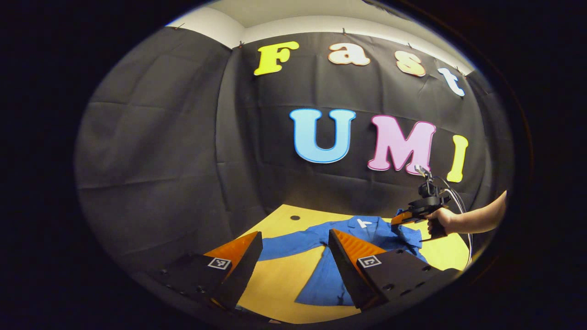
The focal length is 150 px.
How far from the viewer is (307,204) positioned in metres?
0.81

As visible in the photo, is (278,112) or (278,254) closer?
(278,254)

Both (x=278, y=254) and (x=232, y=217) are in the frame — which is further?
(x=232, y=217)

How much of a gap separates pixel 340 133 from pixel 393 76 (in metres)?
0.46

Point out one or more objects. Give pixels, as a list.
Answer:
- black cloth wall (165, 151)

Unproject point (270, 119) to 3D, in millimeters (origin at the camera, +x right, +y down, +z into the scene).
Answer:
(-124, -301, 743)

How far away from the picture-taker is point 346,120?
1.949 feet

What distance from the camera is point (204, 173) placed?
2.127 ft

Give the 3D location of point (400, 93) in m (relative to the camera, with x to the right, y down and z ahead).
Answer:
(0.498, -0.399, 0.458)

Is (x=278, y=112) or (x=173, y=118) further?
(x=278, y=112)

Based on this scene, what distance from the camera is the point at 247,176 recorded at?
86.6cm

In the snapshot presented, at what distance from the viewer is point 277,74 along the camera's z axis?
0.65 meters

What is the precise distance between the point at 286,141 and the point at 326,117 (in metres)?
0.25

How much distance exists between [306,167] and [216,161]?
0.47 meters

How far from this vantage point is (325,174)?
2.348ft

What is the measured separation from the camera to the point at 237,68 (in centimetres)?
67.8

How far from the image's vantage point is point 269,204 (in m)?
0.92

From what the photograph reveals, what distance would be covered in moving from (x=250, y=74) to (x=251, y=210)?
3.257 ft
